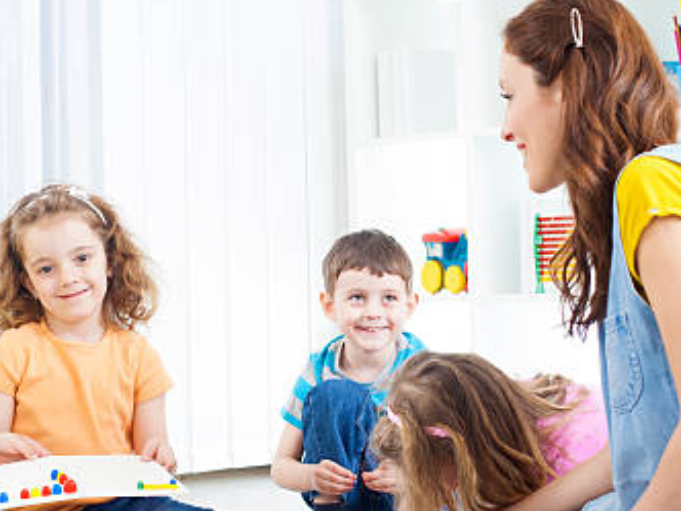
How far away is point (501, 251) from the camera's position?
11.3 feet

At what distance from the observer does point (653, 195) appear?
4.74 feet

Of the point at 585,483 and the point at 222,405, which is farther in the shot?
the point at 222,405

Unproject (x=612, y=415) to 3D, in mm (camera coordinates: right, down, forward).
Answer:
(293, 173, 1561)

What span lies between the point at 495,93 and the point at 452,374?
179cm

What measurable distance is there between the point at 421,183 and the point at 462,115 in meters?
0.38

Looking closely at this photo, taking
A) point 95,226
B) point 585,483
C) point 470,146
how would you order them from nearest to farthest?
1. point 585,483
2. point 95,226
3. point 470,146

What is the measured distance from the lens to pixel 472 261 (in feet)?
11.1

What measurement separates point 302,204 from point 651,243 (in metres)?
2.56

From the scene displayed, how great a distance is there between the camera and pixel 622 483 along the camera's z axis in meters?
1.54

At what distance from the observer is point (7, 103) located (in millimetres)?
3397

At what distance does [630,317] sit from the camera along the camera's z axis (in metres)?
1.51

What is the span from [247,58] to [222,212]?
0.42 meters

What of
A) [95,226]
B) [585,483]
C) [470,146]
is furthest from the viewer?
[470,146]

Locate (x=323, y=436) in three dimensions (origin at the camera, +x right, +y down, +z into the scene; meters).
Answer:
(-0.03, 0.29, 2.27)

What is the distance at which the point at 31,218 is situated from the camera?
2291 mm

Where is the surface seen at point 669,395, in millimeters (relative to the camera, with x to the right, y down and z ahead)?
(339, 144, 1494)

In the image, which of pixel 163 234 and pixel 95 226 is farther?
pixel 163 234

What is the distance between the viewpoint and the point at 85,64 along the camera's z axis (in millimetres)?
3520

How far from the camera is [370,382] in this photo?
2.42 m

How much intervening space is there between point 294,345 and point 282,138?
0.57m

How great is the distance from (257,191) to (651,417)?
2454 mm
